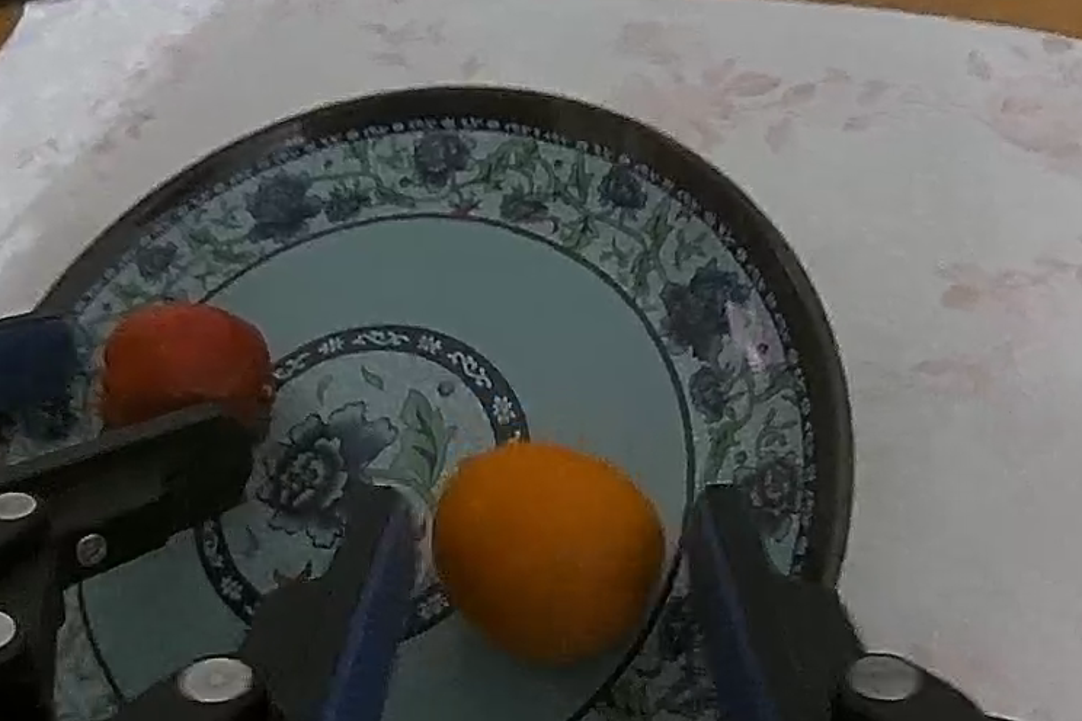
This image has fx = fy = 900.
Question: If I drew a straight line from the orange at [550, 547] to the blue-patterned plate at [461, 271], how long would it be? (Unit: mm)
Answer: 79 mm.

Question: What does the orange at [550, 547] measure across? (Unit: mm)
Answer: 33 mm.

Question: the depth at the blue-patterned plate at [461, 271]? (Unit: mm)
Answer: 183 mm.

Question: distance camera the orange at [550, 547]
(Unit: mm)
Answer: 117 mm.

